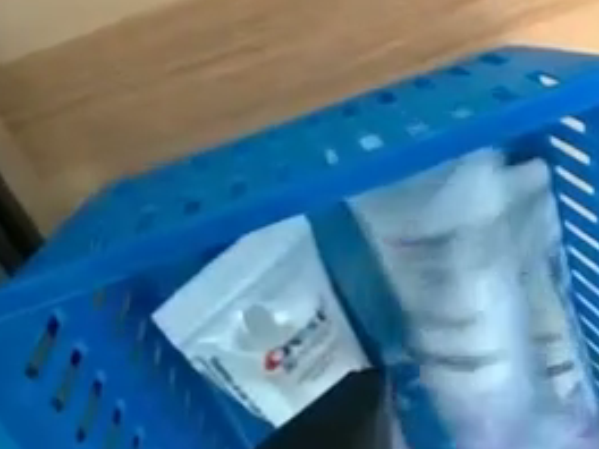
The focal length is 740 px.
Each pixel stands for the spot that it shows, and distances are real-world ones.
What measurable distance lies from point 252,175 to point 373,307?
0.228 feet

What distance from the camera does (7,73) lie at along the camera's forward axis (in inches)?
5.94

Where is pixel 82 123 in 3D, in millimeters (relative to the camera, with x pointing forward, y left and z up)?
(158, 42, 20)

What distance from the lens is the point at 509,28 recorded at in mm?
156

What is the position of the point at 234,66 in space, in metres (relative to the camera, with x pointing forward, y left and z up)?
(0.155, 0.012, 0.032)

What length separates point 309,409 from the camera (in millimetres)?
87

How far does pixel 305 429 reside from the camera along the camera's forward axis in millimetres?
81

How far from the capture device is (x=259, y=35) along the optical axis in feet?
0.498

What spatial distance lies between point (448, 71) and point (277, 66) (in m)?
0.035

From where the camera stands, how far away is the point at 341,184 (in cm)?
11.1

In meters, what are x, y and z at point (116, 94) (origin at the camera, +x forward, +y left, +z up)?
(0.155, 0.035, 0.026)

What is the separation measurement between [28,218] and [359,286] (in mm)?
75

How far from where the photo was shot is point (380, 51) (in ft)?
0.511

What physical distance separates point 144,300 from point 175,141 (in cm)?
3.8

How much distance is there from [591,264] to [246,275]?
0.078m

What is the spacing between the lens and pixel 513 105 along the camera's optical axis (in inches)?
4.34

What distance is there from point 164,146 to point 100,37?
0.98 inches

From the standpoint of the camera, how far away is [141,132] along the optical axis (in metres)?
0.160
